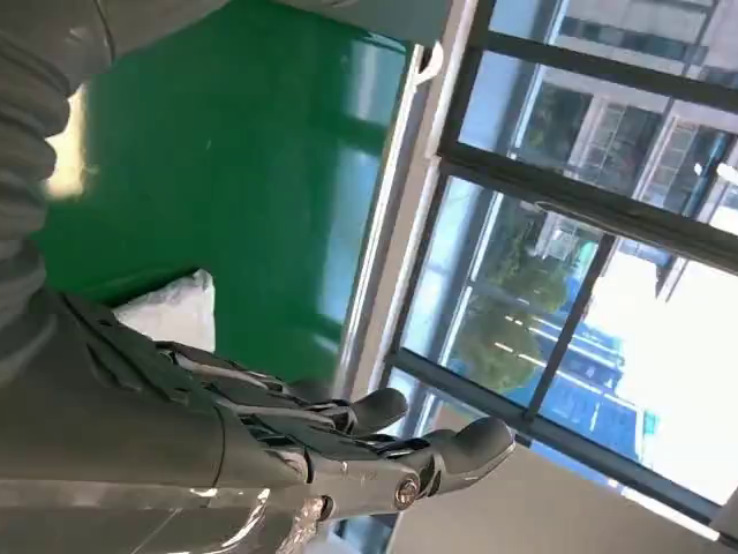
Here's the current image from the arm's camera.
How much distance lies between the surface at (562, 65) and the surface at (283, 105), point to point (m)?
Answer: about 2.38 m
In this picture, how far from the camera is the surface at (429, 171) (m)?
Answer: about 2.96 m
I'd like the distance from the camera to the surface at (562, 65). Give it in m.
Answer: about 2.57 m
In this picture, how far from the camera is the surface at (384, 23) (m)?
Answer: about 0.66 m
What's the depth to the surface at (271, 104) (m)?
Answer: about 0.66 m
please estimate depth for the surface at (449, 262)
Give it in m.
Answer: about 3.21 m
